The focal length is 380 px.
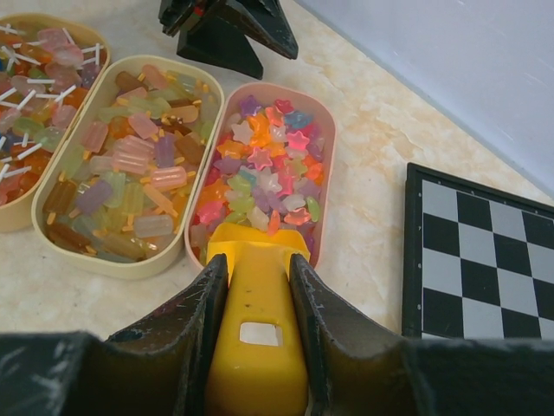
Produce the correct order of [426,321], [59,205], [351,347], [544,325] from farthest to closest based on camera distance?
[544,325], [426,321], [59,205], [351,347]

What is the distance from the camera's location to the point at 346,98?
41.5 cm

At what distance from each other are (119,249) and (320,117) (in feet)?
0.682

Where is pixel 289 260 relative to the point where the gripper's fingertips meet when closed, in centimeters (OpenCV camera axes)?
(1.1, 0.0, 0.2)

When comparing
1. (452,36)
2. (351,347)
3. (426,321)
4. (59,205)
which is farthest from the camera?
(452,36)

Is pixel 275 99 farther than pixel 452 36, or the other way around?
pixel 452 36

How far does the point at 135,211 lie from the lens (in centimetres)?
27.8

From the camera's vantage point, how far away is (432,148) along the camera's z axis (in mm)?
409

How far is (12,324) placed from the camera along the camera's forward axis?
0.248m

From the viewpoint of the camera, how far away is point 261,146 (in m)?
0.329

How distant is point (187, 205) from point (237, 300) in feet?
0.554

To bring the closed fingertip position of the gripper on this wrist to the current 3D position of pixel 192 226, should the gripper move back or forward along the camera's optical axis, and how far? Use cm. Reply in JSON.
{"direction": "forward", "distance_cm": 12.3}

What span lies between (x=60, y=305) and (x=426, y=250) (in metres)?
0.291

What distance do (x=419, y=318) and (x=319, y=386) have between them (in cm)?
24.6

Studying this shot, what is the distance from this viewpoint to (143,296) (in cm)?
27.5

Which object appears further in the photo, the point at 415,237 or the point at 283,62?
the point at 283,62

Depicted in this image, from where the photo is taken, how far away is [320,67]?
0.430m

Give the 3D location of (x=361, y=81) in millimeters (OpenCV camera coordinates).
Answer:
(97, -145, 434)

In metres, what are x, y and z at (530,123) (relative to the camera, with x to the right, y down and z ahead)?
(0.282, -0.094, 0.418)

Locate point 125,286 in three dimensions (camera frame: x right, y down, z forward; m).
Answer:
(-0.113, 0.058, 0.276)

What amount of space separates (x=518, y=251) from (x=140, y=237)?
1.083ft

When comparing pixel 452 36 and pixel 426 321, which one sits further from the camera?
pixel 452 36

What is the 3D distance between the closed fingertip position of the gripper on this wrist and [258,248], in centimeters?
0.9

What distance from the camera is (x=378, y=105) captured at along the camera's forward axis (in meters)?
0.422

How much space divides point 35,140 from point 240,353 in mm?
266

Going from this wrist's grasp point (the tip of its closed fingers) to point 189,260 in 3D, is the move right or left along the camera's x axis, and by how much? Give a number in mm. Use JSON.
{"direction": "left", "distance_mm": 57}

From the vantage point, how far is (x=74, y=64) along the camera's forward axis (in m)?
0.309
